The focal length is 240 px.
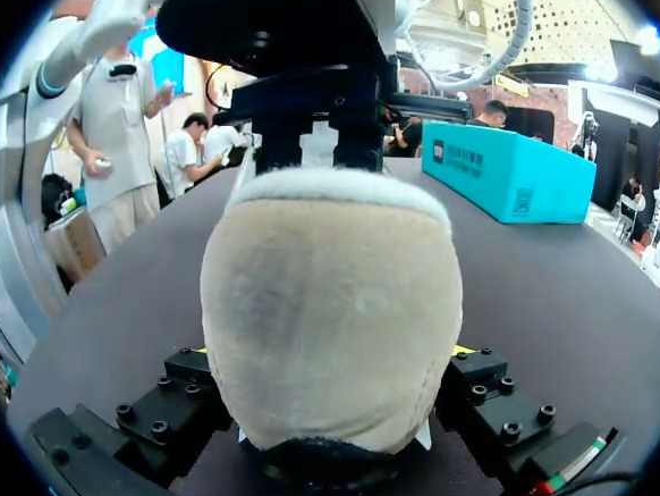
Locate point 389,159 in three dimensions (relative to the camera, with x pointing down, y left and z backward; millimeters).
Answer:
(-310, -206, -777)

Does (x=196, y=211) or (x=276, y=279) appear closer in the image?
(x=276, y=279)

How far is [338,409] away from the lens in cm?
4.6

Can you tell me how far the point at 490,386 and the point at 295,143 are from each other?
13.0 cm

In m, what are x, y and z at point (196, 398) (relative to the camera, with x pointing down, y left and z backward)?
(0.047, 0.043, -0.056)

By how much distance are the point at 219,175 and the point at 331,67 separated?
2.472 ft

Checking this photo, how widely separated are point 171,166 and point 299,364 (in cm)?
179.4

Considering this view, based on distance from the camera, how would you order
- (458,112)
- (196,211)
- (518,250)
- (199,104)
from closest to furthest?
(458,112), (518,250), (196,211), (199,104)

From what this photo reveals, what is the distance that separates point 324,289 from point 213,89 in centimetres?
477.6

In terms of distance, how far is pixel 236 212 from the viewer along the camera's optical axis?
0.054m

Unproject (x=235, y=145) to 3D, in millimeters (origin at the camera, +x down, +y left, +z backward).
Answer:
(-1151, 1073, -2376)

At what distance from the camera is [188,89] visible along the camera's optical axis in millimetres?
2573

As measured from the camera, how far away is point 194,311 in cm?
17.6

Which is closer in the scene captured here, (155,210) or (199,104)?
(155,210)

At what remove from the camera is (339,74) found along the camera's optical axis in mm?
82

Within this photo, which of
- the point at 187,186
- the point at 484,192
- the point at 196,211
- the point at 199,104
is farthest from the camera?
the point at 199,104

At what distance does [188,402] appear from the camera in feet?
0.173

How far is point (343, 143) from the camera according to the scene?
9.8 centimetres

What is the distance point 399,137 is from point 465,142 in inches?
105.52

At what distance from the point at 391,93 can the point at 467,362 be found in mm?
111

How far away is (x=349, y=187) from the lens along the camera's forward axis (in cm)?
5.2

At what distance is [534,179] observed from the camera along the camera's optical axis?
25.7 cm

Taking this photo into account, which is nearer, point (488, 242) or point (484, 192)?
point (488, 242)
